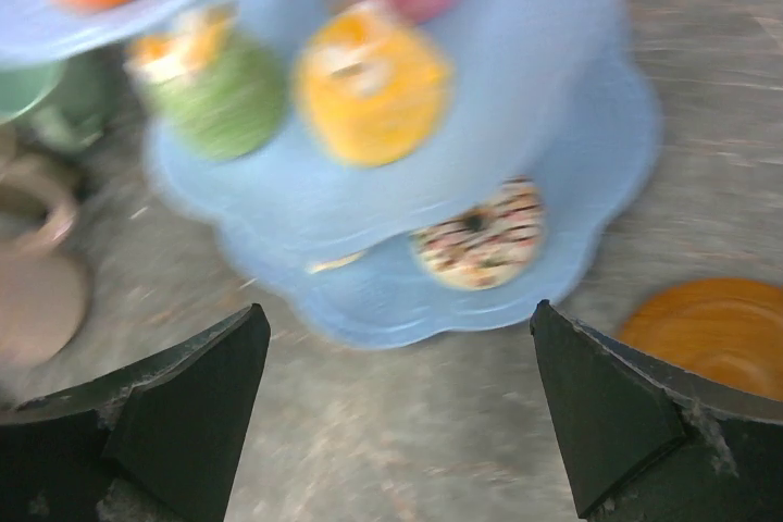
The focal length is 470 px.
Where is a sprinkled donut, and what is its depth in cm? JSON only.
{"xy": [475, 250], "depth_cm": 23.2}
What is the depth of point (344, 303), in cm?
27.1
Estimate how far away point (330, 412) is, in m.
0.274
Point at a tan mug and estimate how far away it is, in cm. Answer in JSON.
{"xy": [17, 287], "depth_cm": 28.8}
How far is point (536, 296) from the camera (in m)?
0.239
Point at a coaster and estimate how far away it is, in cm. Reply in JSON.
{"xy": [731, 328], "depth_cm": 22.5}
